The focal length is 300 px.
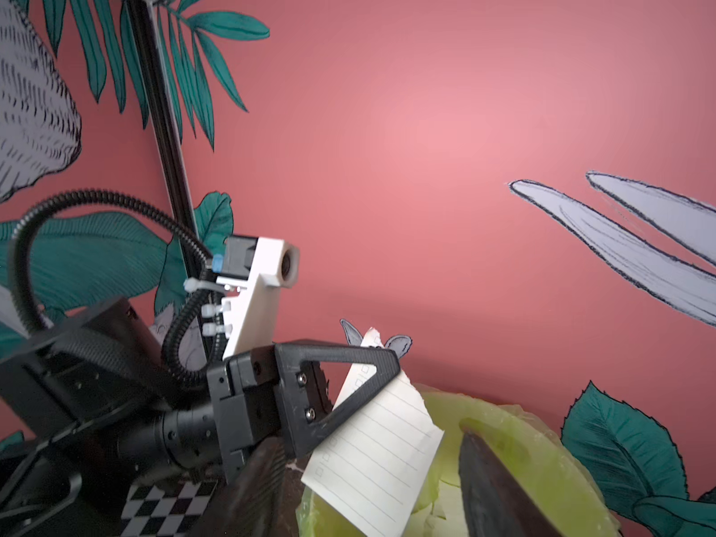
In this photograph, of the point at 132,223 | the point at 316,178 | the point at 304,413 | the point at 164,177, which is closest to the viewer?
the point at 304,413

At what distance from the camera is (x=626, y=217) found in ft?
1.28

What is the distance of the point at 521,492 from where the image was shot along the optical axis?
65 millimetres

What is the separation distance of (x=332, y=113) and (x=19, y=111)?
548mm

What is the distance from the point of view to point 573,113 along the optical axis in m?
0.40

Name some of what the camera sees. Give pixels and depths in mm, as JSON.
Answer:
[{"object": "lined receipt", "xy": [377, 455], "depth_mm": 189}]

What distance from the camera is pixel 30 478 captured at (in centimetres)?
18.3

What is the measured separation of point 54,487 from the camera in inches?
7.25

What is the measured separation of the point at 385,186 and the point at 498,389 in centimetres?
39.7

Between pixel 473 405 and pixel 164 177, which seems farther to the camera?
pixel 164 177

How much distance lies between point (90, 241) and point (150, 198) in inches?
6.10

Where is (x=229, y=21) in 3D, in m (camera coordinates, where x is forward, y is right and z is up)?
(0.622, -0.257, 0.461)

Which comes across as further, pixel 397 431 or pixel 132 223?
pixel 132 223

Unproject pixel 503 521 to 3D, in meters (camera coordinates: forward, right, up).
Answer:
(0.061, 0.030, -0.049)

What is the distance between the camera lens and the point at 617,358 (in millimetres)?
426

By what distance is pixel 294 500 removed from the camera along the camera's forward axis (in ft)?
1.16

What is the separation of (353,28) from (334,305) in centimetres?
47.8

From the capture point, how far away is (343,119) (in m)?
0.56
